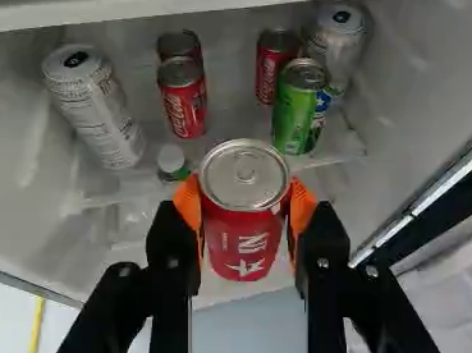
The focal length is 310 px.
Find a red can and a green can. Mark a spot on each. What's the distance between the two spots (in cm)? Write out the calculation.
Red can: at (180, 79), depth ≈ 36.2 cm
Green can: at (301, 105), depth ≈ 34.3 cm
Difference across the image ≈ 14.3 cm
Depth difference = 36.2 - 34.3 = 1.9 cm
Total distance = √(difference across the image² + depth difference²) = √(14.3² + 1.9²) = 14.4 cm
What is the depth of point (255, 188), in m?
0.174
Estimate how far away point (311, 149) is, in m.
0.407
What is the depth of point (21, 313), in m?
0.619
